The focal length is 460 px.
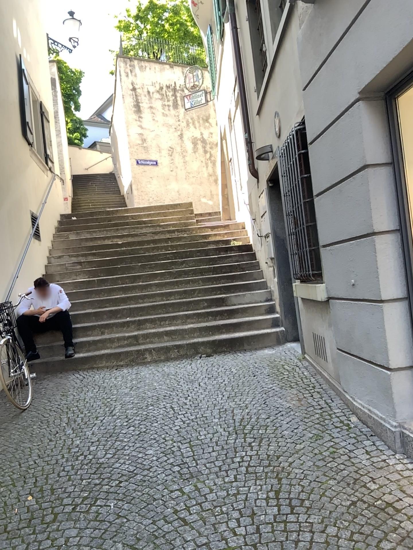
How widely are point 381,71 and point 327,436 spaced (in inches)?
86.6

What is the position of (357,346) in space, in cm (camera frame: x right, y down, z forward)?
(102, 49, 312)

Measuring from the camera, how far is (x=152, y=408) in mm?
3938

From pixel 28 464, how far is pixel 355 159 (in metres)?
2.92

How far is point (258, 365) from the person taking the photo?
4934mm

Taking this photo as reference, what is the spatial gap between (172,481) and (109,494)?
36 cm

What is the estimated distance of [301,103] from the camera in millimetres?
3754

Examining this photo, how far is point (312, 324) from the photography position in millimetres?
4305

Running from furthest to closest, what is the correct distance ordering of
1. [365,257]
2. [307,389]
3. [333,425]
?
[307,389] → [333,425] → [365,257]

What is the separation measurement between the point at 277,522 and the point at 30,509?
53.6 inches

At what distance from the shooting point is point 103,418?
3.81 meters

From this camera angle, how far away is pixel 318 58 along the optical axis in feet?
10.6

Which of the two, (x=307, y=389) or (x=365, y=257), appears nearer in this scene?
(x=365, y=257)

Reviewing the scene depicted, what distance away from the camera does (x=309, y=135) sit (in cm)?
354

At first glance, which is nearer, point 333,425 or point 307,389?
point 333,425

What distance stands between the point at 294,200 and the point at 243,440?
2169 mm

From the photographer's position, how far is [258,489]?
2.45 m

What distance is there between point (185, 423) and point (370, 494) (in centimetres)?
159

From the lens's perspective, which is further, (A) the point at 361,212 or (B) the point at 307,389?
(B) the point at 307,389

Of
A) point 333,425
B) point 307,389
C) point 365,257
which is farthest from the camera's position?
point 307,389

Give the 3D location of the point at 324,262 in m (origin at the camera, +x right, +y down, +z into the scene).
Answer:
(0.90, -0.09, 3.52)

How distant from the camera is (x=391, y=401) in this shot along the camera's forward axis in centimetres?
268

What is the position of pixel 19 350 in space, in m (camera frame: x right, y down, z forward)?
(-1.87, 0.77, 4.58)
